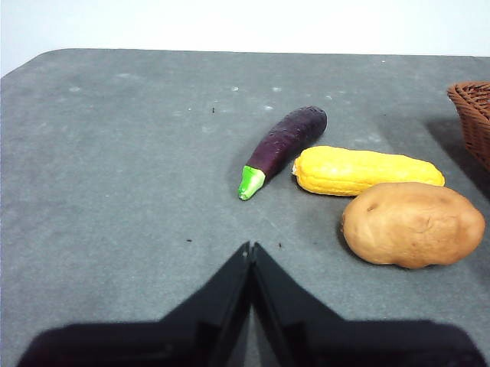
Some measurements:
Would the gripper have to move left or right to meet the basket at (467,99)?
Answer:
right
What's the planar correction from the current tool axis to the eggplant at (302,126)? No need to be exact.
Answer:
right 54 millimetres, up 0 millimetres
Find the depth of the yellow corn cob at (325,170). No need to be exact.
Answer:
304 millimetres
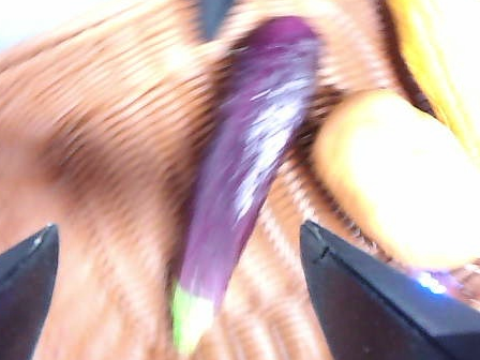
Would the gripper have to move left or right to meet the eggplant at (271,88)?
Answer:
right
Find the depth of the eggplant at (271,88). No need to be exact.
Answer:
218 millimetres
